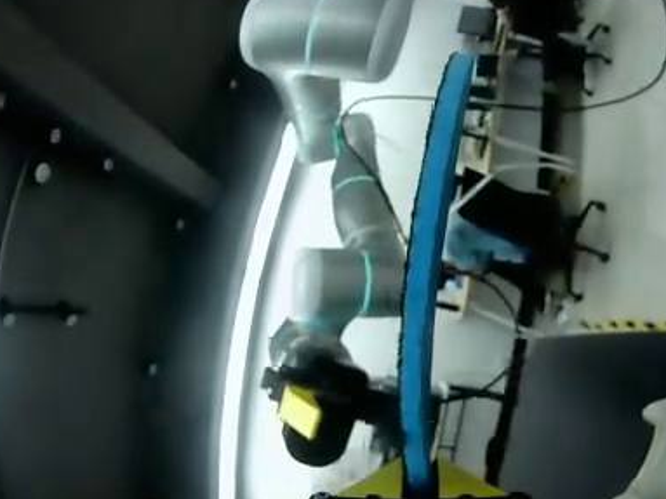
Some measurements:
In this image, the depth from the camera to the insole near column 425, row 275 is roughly 0.3 feet.
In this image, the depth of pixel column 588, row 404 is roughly 1.4 feet.
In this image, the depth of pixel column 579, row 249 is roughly 6.3 feet.
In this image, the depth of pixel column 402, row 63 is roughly 12.2 feet.
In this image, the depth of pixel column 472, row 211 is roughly 6.6 feet.
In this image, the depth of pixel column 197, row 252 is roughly 10.9 feet.
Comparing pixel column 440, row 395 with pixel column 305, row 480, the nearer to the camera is pixel column 440, row 395.
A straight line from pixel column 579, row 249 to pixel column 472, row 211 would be 2.5 feet long.
